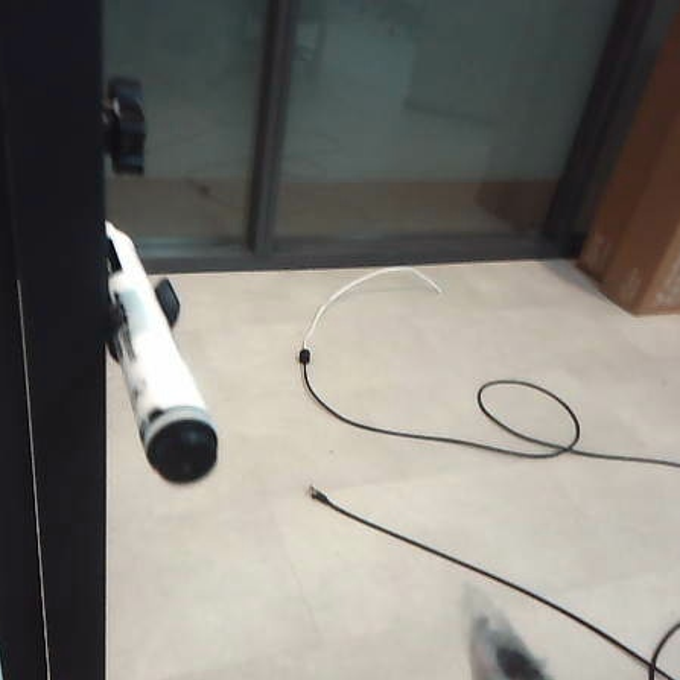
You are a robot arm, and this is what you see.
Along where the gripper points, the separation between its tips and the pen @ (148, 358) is 3 inches.
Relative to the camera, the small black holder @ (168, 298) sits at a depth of 8 inches.
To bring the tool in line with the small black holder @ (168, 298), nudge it left.
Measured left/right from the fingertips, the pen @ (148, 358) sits 1 inch to the left.
